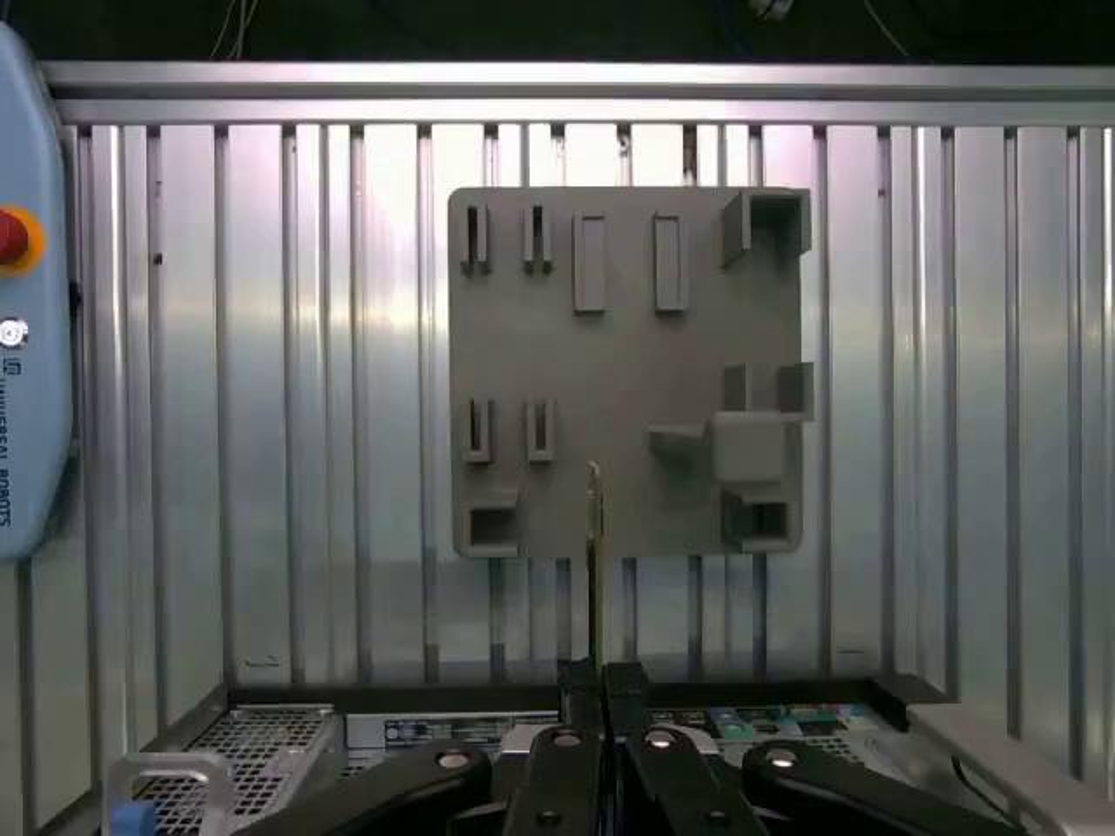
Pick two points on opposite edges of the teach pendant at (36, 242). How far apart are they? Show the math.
Real span ≈ 26.6 cm
Edges: (36, 68), (36, 549)
Span in the image = 549 - 68 = 481 px
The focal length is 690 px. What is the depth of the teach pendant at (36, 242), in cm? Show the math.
Depth = focal length * real span / span in the image = 690 * 26.6 / 481 = 38.2 cm
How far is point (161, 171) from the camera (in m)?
0.405
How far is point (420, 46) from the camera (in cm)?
121.1
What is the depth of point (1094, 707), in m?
0.421
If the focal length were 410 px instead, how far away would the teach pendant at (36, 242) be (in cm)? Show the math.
Depth = focal length * real span / span in the image = 410 * 26.6 / 481 = 22.7 cm
